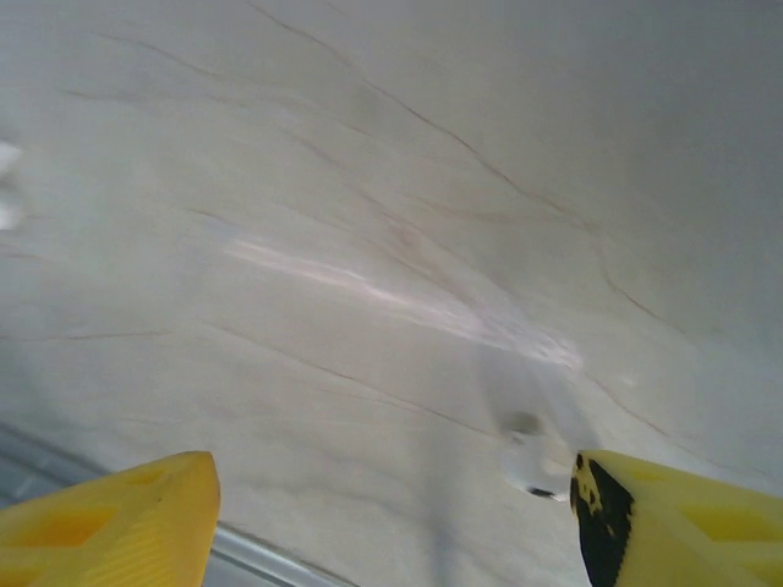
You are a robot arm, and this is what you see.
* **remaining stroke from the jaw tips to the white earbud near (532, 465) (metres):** 0.04
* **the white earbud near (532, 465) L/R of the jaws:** right
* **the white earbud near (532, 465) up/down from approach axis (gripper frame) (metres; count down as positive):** 0.04
